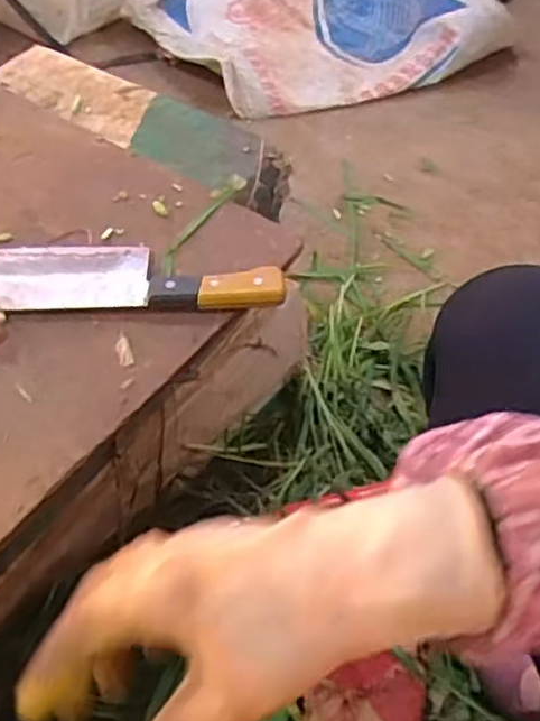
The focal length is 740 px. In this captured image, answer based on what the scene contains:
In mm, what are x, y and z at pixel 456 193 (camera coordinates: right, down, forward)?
(300, -273, 1223)

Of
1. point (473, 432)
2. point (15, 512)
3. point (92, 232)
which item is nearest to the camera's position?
point (473, 432)

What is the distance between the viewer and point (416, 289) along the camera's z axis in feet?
3.57

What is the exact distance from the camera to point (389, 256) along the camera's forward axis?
1115 mm

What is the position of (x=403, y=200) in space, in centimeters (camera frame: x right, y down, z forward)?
(21.3, -25.9, 120.2)

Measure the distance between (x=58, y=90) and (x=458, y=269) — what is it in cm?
65.4

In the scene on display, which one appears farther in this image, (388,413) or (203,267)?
(388,413)

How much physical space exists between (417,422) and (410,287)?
239 millimetres

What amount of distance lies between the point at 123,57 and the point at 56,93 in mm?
813

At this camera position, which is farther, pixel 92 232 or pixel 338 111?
pixel 338 111

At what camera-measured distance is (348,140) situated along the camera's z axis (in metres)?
1.28

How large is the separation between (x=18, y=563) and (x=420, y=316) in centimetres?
65.3

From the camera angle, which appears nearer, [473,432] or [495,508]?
[495,508]

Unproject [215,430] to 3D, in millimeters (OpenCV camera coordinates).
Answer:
(-58, 71, 770)

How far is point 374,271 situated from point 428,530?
82.3 cm

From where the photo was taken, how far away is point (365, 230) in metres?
1.15

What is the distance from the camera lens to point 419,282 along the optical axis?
3.604ft

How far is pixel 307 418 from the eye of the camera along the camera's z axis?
2.894ft

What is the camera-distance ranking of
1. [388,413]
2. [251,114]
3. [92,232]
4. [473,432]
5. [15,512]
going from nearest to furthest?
1. [473,432]
2. [15,512]
3. [92,232]
4. [388,413]
5. [251,114]

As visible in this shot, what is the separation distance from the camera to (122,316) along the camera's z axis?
524 mm

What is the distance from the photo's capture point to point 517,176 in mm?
1249

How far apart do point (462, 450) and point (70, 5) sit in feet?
4.40

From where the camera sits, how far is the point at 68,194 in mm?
604
